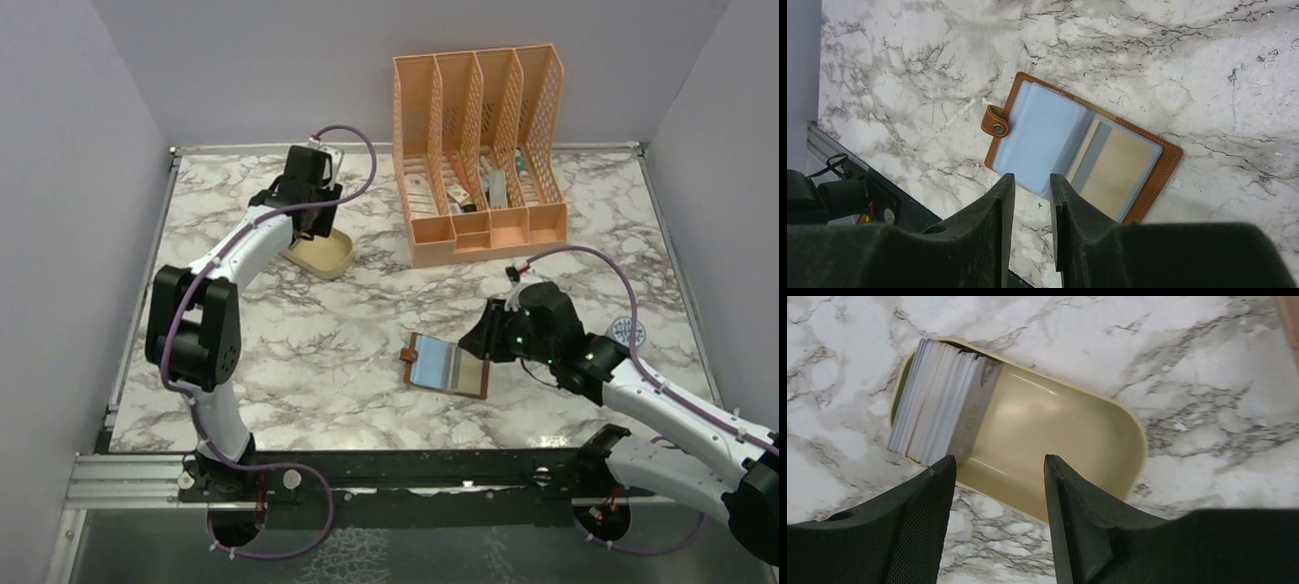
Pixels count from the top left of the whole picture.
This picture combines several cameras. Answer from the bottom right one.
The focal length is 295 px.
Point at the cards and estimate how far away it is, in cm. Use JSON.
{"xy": [941, 403], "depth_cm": 20.3}
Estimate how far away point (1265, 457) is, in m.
0.219
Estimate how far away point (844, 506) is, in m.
0.300
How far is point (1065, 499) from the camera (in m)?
0.096
